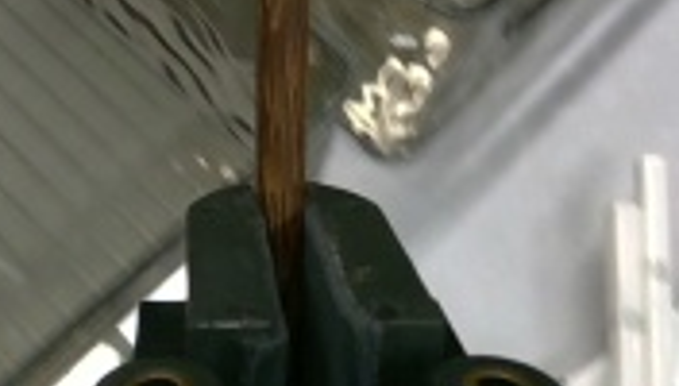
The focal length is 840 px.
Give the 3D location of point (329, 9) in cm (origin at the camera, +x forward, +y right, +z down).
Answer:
(20.8, -0.3, -4.5)

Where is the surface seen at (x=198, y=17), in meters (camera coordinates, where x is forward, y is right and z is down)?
(0.248, -0.043, -0.053)

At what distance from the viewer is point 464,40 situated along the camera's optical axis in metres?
0.189

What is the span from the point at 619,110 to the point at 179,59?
133 mm

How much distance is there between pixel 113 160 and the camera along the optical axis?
23.8 cm

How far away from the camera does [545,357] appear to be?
233mm

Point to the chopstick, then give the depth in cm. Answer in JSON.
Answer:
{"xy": [279, 25], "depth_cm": 8.3}

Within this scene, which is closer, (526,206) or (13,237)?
(13,237)

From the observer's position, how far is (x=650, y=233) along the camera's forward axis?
0.749 ft

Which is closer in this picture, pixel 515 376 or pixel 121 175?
pixel 515 376

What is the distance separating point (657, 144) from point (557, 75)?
0.116 ft

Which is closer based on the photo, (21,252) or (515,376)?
(515,376)

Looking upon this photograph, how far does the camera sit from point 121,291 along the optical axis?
0.223m

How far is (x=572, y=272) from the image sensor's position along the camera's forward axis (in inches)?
9.61

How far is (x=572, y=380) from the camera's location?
220 mm

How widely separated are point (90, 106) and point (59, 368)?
0.079 m

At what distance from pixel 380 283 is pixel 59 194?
176mm

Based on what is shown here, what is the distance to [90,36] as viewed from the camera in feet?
0.831
